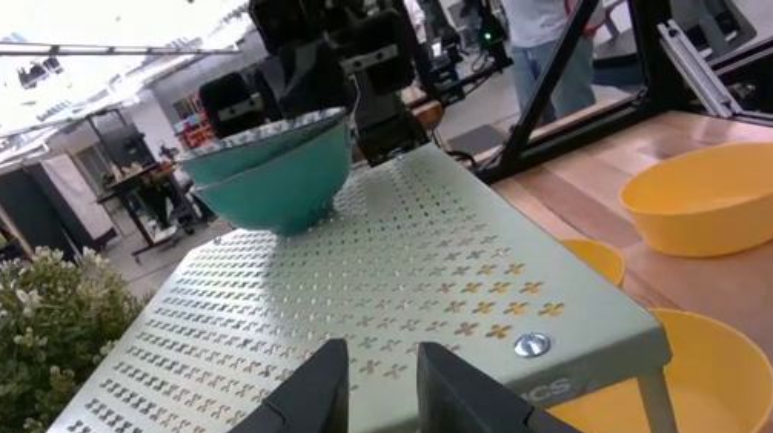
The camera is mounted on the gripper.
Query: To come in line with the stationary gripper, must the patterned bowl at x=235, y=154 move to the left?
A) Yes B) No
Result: B)
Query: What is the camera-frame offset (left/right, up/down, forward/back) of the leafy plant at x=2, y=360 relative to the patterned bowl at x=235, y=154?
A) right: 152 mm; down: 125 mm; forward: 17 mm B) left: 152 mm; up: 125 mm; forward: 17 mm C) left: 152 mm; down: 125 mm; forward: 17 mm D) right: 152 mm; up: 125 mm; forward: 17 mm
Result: C)
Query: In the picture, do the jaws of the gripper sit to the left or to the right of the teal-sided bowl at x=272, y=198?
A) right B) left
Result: A)
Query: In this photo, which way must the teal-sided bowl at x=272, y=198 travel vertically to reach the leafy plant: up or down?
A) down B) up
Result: A)
